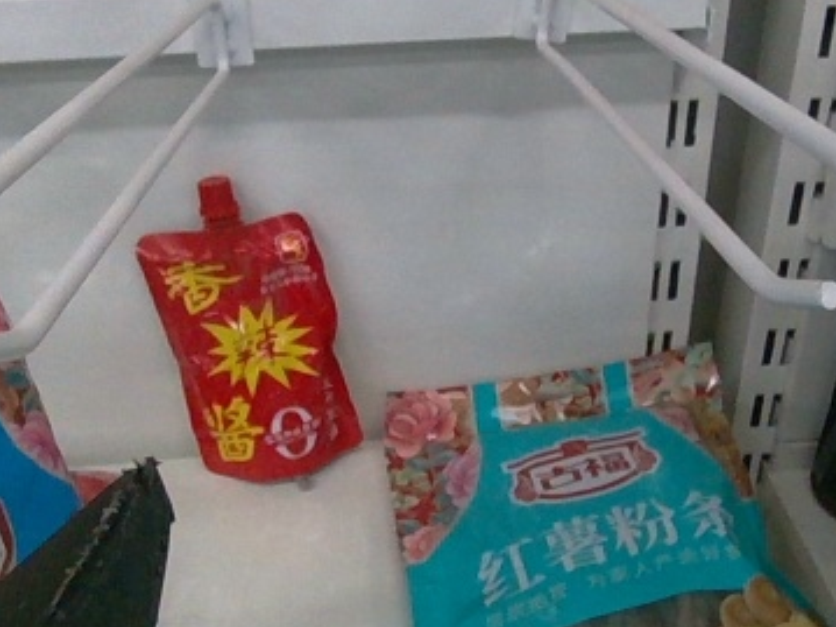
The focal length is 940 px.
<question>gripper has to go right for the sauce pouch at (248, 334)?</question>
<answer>no</answer>
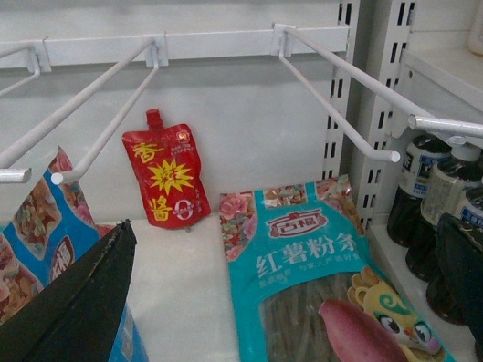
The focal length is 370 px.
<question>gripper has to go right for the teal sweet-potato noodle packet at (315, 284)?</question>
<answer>yes</answer>
